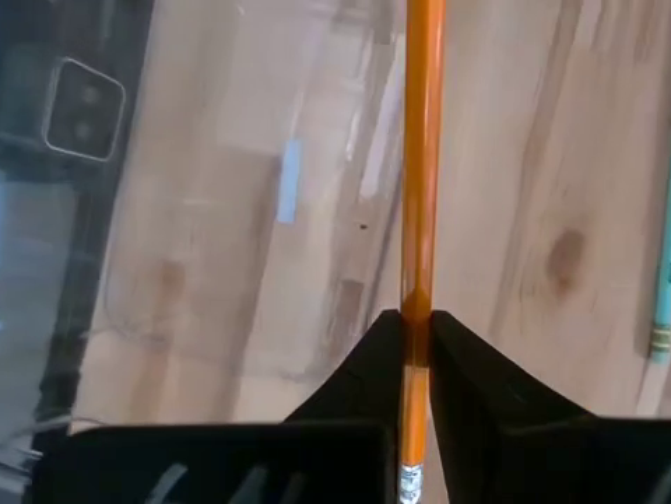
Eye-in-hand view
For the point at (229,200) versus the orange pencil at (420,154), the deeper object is the point at (229,200).
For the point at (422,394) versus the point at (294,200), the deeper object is the point at (294,200).
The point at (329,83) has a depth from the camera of 9.8 inches.
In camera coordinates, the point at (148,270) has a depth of 10.7 inches.
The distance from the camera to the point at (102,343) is 10.9 inches.
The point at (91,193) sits 10.3 inches from the camera.
